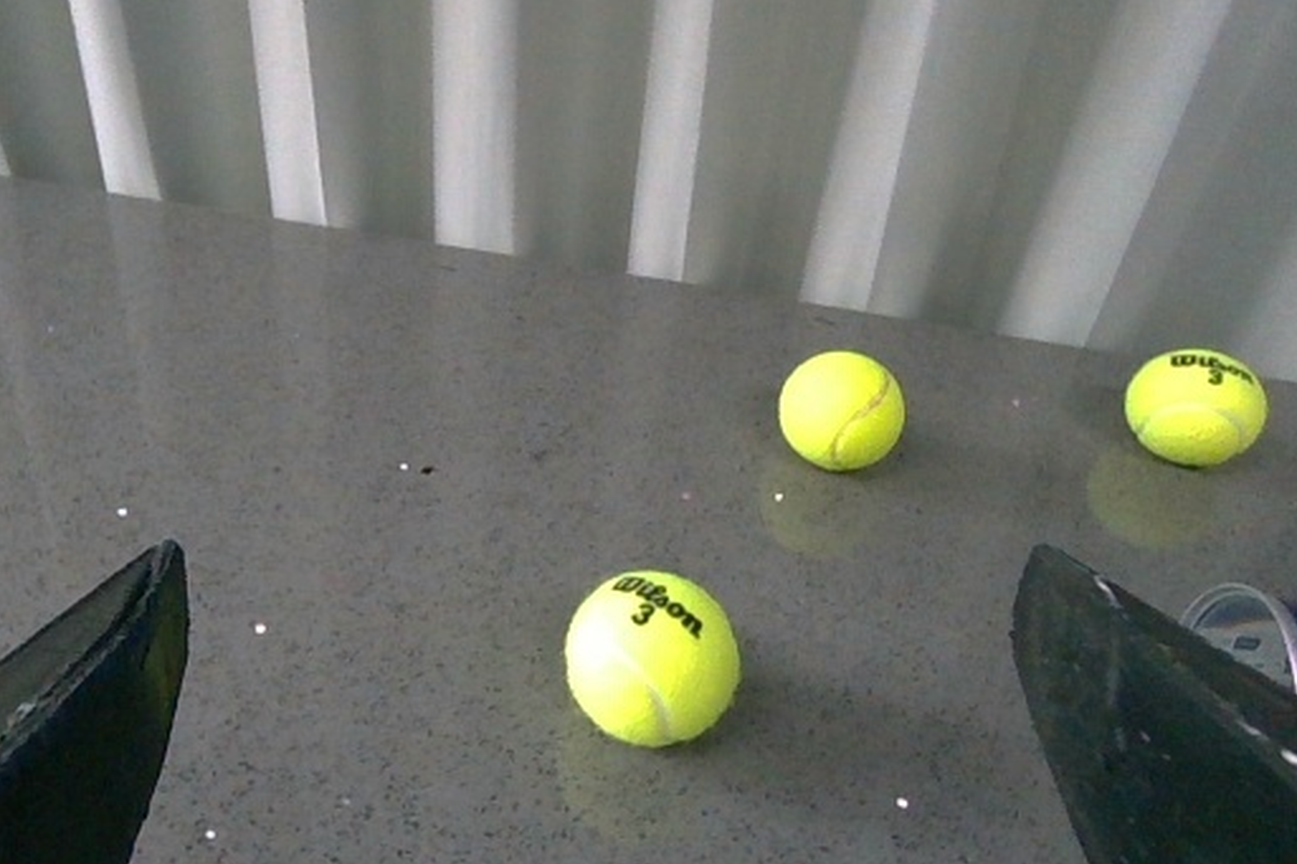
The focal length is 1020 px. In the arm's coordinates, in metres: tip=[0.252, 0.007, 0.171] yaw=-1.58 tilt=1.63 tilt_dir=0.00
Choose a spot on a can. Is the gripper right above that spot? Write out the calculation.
Can: pixel (1257, 627)
Where the gripper would land: below the picture
Error right in the picture ≈ 0.280 m
Error up in the picture ≈ 0.215 m
Picture right, in the arm's axes = (cos(yaw), sin(yaw)) = (cos(-1.58), sin(-1.58)) = (-0.009, -1.000)
Picture up, in the arm's axes = (-sin(yaw), cos(yaw)) = (1.000, -0.009)
Move = error right × picture right + error up × picture up = 0.280 × (-0.009, -1.000) + 0.215 × (1.000, -0.009) = (0.212, -0.282) m
Target = tip + move = (0.252, 0.007) + (0.212, -0.282) = (0.464, -0.275) m
Length of the move = √(0.212² + (-0.282)²) = 0.353 m
Lined up (within 0.02 m)? 0.353 ≥ 0.02, so no
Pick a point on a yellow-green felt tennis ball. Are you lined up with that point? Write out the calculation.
Yellow-green felt tennis ball: pixel (649, 649)
Where the gripper would land: below the picture
Error right in the picture ≈ 0.051 m
Error up in the picture ≈ 0.210 m
Picture right, in the arm's axes = (cos(yaw), sin(yaw)) = (cos(-1.58), sin(-1.58)) = (-0.009, -1.000)
Picture up, in the arm's axes = (-sin(yaw), cos(yaw)) = (1.000, -0.009)
Move = error right × picture right + error up × picture up = 0.051 × (-0.009, -1.000) + 0.210 × (1.000, -0.009) = (0.210, -0.053) m
Target = tip + move = (0.252, 0.007) + (0.210, -0.053) = (0.462, -0.046) m
Length of the move = √(0.210² + (-0.053)²) = 0.217 m
Lined up (within 0.02 m)? 0.217 ≥ 0.02, so no
